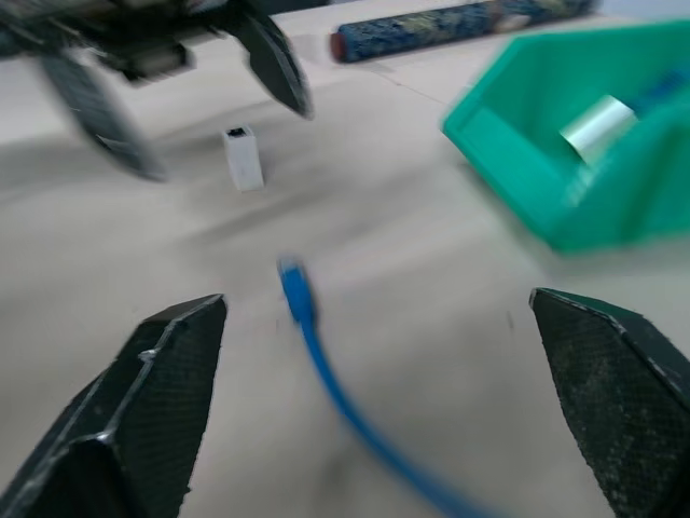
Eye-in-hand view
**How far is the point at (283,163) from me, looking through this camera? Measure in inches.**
The depth is 11.3 in.

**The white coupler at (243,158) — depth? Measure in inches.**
10.0 in or so.

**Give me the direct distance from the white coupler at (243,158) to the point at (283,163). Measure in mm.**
approx 38 mm

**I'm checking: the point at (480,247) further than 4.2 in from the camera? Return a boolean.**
True

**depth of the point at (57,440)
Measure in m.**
0.057 m or so.

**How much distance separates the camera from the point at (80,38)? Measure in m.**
The point at (80,38) sits about 0.175 m away.

